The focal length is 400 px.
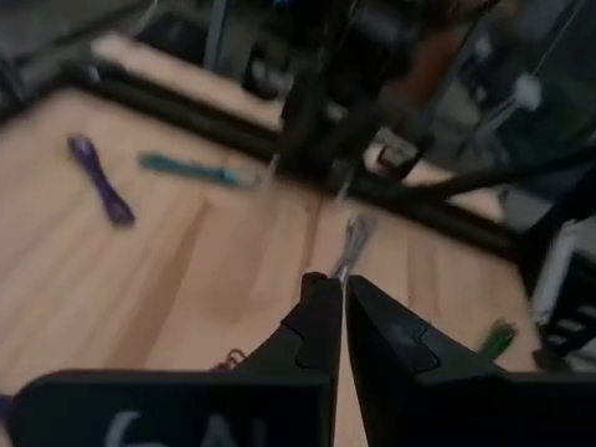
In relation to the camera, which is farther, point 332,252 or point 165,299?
point 332,252

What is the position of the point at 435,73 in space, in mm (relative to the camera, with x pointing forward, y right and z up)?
(2177, 753, 820)

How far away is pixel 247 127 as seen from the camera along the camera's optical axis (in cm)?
62.8

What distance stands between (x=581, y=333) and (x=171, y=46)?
2254mm

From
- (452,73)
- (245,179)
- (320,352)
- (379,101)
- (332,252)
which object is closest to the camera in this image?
(320,352)

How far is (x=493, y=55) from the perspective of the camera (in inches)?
99.48

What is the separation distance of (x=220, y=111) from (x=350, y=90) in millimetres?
311

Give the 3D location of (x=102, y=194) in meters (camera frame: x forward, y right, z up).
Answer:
(0.460, -0.220, 0.033)

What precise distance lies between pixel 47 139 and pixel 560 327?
2.740 feet

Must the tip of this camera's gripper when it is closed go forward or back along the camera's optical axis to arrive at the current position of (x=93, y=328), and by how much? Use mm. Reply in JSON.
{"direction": "forward", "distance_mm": 246}

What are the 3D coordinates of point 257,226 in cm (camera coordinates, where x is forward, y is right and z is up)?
(50.7, -5.0, -0.4)

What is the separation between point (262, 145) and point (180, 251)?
23.3 centimetres

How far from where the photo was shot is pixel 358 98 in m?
0.37

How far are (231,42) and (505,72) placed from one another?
186.3 centimetres

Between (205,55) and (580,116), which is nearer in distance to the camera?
(580,116)

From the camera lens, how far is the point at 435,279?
54.2 cm

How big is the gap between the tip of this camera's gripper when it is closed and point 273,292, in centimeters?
34.2

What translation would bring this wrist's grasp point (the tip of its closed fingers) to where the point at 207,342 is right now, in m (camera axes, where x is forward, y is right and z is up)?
(0.270, -0.098, -0.091)

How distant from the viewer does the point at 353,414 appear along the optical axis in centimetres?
37.2

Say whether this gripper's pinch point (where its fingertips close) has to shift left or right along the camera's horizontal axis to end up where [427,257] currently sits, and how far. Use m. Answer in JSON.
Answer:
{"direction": "right", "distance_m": 0.173}

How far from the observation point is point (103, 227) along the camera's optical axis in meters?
0.43

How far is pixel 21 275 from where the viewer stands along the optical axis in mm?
368

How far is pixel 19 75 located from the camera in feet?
1.69

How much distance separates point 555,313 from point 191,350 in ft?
2.01

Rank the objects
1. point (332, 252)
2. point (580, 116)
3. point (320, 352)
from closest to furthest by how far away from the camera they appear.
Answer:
point (320, 352), point (332, 252), point (580, 116)

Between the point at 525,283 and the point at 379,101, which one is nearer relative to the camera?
the point at 379,101

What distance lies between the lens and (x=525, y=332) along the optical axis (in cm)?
52.8
